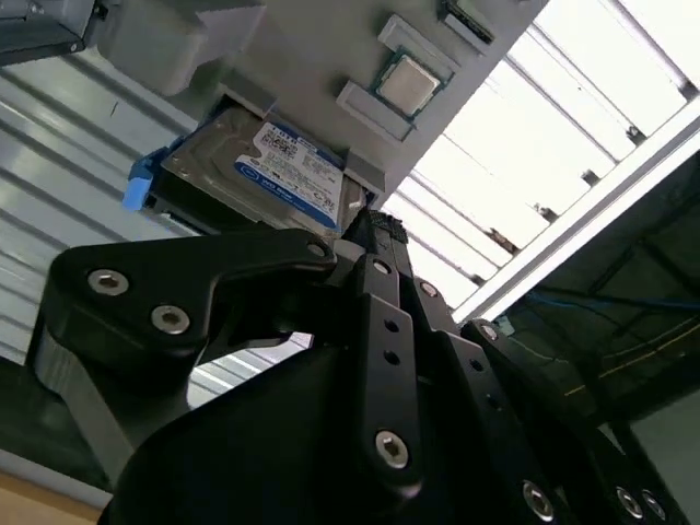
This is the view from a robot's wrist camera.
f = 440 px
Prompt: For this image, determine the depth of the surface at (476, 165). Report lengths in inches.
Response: 12.9 in

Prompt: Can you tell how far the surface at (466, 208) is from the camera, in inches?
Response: 13.7 in

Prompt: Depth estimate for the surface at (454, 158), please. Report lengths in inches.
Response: 12.8 in

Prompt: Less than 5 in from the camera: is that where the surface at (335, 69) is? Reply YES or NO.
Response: NO

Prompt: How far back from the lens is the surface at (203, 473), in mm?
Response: 56 mm

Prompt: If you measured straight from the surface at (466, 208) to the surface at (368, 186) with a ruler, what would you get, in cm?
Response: 9.8 cm

